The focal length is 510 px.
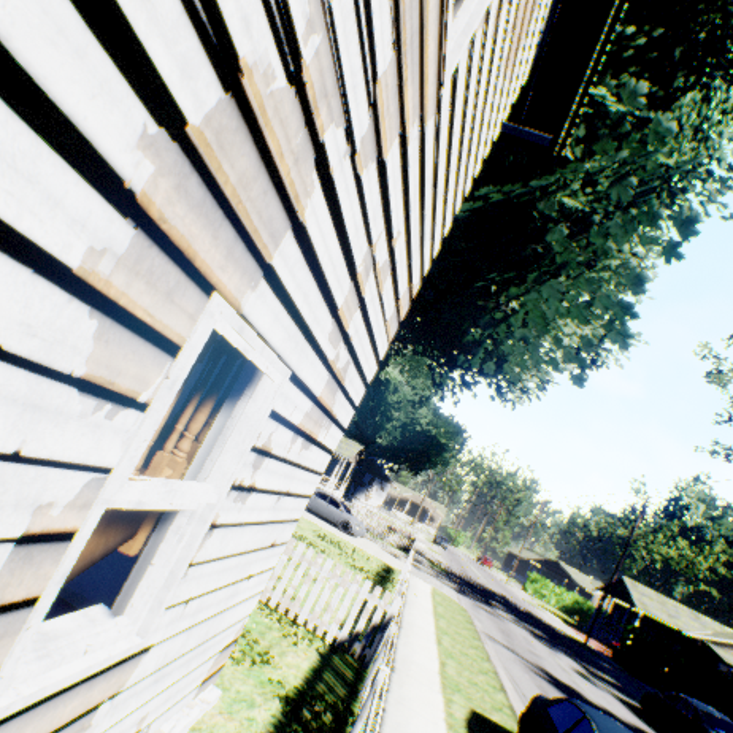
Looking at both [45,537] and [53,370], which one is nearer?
[53,370]

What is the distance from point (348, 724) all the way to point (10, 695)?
22.6 feet

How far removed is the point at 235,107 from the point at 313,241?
35.0 inches

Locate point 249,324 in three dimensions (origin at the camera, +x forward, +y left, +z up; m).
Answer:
(2.11, 0.49, 0.17)

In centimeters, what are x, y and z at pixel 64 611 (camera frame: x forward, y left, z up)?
(423, 268, -217)

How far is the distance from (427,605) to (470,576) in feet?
95.1

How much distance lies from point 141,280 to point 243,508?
76.0 inches

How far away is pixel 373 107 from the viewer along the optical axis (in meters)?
2.37

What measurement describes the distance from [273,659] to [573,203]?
1151 cm

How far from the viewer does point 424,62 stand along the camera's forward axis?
107 inches

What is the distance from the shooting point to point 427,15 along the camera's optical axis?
251cm

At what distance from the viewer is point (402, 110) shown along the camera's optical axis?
2707 mm

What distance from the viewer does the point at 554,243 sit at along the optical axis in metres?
12.0

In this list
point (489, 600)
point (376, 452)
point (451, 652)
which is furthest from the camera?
point (376, 452)

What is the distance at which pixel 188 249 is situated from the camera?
5.07 feet

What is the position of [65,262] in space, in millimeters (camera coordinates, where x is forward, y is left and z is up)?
(1155, 689, 233)

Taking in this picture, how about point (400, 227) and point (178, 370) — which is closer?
point (178, 370)

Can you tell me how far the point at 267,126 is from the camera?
167 cm

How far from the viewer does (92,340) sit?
1322 mm

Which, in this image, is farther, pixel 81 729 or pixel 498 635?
pixel 498 635

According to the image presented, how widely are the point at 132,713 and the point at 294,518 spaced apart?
1896 millimetres

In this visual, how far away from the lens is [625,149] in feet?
35.6

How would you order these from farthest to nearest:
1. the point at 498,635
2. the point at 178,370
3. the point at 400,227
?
the point at 498,635
the point at 400,227
the point at 178,370
